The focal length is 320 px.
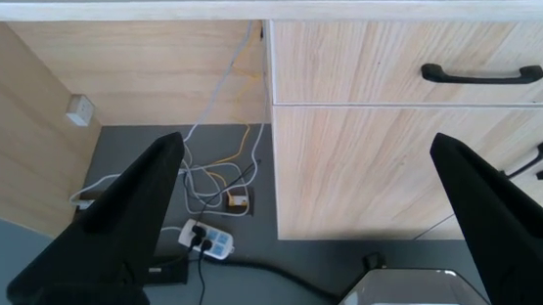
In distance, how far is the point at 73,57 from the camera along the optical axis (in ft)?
3.130

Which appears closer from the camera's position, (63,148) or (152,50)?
(152,50)

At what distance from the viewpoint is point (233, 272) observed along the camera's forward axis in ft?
3.334

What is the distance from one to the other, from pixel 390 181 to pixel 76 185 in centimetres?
100.4

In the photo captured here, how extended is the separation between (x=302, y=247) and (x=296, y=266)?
0.059 metres

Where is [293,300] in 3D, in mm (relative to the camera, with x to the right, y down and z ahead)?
(64, 441, 976)

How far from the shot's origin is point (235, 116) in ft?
3.845

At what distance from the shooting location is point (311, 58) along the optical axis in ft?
1.070

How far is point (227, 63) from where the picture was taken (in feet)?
3.126

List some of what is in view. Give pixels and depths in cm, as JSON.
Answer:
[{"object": "drawer fronts", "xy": [403, 62], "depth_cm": 33.0}]

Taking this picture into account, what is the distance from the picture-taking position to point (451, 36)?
0.986 ft

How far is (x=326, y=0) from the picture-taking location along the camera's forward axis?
0.881 feet

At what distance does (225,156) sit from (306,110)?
781 mm

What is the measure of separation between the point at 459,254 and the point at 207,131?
36.82 inches

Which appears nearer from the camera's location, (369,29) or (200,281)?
(369,29)

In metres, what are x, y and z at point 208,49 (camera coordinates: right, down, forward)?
(-0.172, -0.284, 0.911)

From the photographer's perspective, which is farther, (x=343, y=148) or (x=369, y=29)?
(x=343, y=148)

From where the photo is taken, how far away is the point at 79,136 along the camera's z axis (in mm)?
1124
